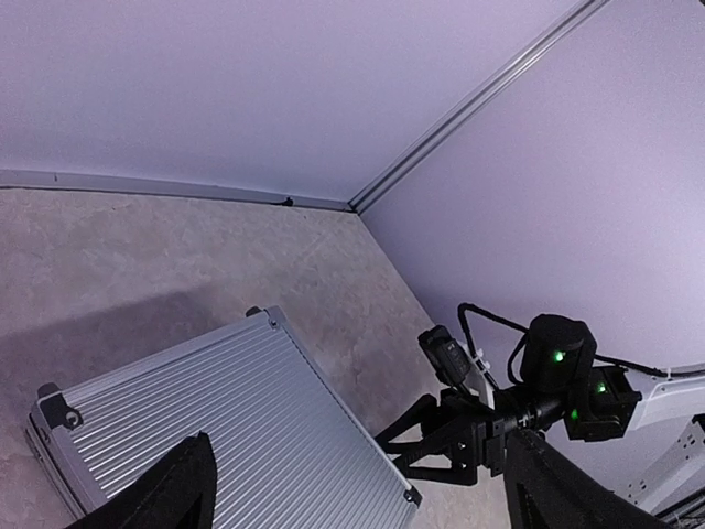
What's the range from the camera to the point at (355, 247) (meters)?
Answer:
~0.666 m
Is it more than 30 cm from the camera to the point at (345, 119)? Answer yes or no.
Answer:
yes
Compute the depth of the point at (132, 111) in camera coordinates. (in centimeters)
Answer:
~30.4 cm
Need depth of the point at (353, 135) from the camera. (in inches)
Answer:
~23.6 in
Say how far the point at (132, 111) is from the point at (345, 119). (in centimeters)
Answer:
~31.9 cm
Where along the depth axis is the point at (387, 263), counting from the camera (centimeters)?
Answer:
~73.3 cm
